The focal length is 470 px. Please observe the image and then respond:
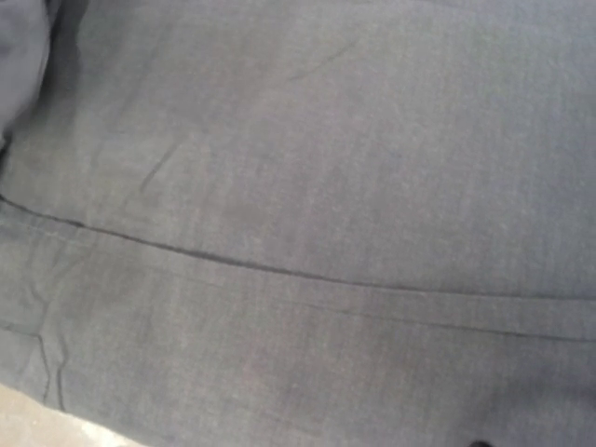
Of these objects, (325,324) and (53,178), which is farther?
(53,178)

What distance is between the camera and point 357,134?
219 mm

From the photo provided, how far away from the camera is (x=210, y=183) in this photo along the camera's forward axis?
0.738 feet

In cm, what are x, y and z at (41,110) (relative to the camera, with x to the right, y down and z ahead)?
(-15.5, -7.0, 26.7)

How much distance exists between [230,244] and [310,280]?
0.041 metres

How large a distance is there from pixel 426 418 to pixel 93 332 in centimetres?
15.4

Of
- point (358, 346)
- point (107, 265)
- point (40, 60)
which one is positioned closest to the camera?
point (358, 346)

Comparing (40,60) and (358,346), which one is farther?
(40,60)

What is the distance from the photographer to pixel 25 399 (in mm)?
217

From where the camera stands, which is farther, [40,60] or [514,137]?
[40,60]

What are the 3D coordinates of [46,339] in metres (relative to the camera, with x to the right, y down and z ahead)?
(-0.124, 0.058, 0.219)

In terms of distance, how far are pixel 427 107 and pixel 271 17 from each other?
0.103 meters

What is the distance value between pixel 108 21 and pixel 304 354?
238 millimetres

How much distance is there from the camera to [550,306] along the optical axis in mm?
176

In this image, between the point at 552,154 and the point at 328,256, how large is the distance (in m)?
0.112

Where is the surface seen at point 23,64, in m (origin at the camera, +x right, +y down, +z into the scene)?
(-0.163, -0.096, 0.257)

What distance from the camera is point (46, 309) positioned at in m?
0.224

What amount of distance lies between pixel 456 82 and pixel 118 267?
186 millimetres

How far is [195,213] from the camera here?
0.221 m

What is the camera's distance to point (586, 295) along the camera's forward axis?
0.176 meters

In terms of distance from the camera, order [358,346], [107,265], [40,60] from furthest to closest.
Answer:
[40,60], [107,265], [358,346]

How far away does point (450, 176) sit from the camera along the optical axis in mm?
203

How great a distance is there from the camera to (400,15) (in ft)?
0.772
